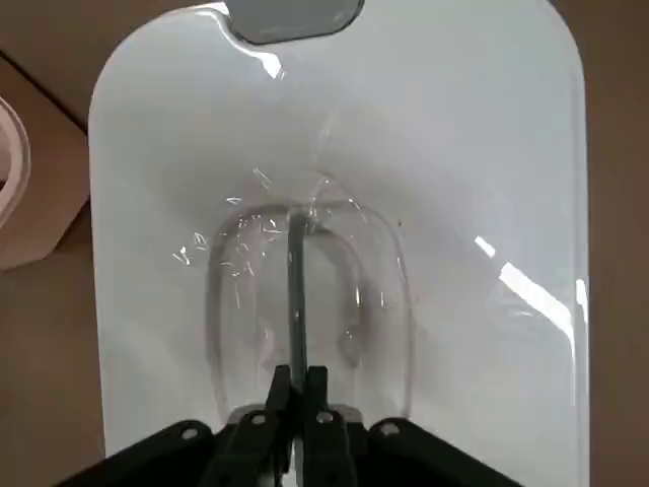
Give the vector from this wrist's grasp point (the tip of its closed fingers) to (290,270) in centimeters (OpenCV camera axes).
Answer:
(-0.8, -4.3, 3.1)

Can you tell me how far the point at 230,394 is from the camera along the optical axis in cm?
19.7

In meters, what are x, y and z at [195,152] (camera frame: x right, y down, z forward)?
(-0.063, -0.045, 0.190)

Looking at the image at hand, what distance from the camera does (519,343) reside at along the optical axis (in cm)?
16.8

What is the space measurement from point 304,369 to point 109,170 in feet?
0.44

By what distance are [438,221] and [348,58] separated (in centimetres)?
8.3

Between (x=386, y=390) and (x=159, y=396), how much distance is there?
0.11m

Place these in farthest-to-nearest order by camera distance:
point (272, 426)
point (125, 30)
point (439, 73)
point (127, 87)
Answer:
point (125, 30), point (127, 87), point (439, 73), point (272, 426)

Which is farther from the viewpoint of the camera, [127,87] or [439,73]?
[127,87]

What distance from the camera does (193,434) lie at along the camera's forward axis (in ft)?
0.34

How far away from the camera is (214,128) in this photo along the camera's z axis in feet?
0.61

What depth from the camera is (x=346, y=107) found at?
176 millimetres

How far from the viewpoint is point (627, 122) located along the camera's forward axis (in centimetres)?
32.0

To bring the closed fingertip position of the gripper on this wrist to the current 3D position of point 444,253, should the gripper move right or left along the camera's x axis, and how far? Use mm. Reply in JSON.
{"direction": "right", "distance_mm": 62}

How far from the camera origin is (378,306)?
185 mm

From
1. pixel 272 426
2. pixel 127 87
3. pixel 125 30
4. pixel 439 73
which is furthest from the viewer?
pixel 125 30

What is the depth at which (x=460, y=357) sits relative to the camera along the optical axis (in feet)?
0.57

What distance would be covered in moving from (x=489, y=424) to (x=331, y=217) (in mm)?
115

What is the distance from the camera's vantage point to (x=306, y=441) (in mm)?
98

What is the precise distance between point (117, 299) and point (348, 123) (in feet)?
0.46

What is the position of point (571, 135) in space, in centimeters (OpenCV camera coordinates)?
(10.0, -4.5, 15.9)

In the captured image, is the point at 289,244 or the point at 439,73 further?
the point at 289,244

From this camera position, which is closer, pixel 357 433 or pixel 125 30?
pixel 357 433

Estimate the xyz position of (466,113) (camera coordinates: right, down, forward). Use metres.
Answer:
(0.060, -0.056, 0.165)

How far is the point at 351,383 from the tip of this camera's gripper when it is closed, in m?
0.04

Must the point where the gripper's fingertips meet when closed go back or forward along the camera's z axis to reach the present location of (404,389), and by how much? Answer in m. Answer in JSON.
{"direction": "forward", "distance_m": 0.024}

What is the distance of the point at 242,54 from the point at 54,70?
1.409 feet
